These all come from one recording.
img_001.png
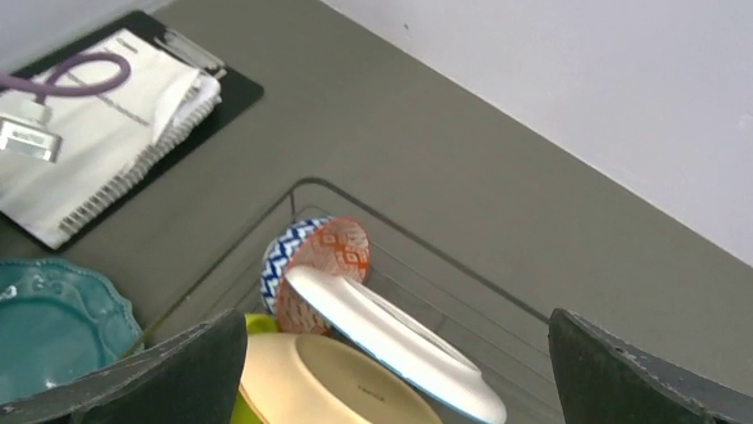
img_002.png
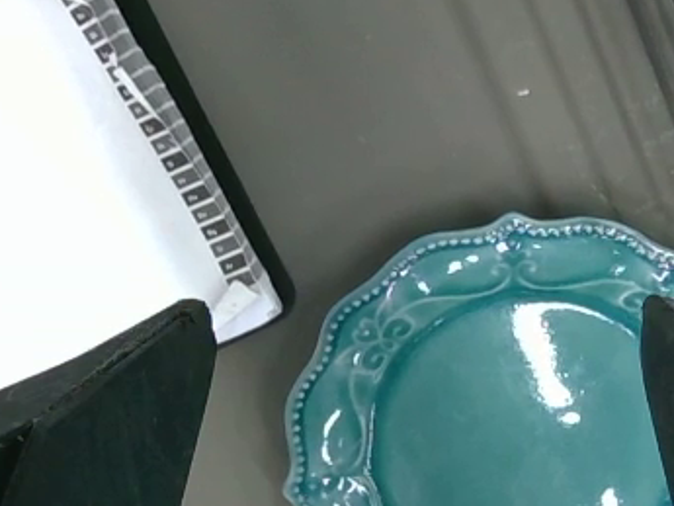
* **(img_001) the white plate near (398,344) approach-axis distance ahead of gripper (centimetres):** 7.6
